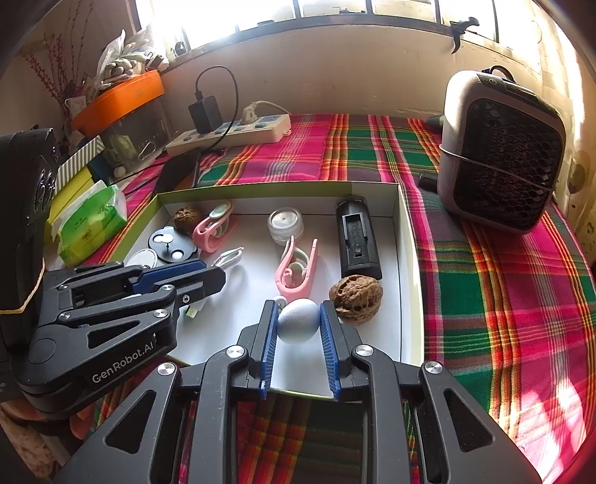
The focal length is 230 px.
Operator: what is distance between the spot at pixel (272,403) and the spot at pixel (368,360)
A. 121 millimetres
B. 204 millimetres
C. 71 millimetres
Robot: C
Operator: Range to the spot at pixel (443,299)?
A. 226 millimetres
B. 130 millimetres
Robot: B
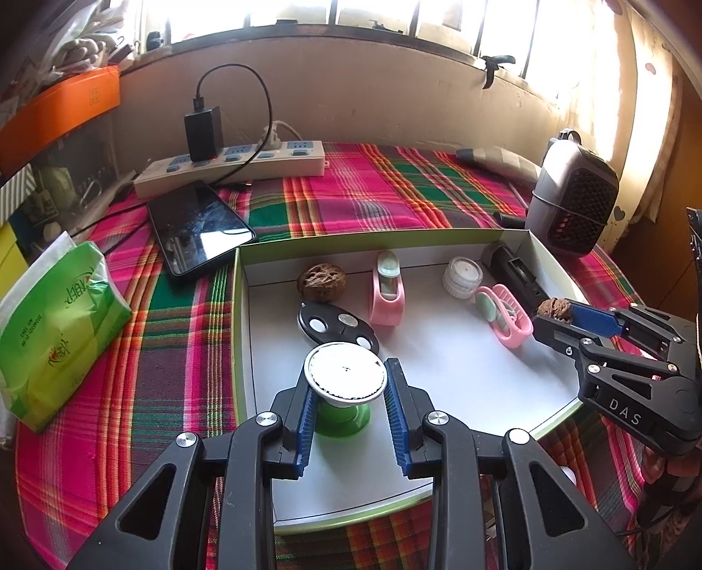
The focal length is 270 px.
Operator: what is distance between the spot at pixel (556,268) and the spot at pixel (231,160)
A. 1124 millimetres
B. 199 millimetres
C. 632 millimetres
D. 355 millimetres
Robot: D
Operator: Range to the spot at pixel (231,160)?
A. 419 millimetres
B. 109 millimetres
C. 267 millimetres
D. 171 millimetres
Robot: C
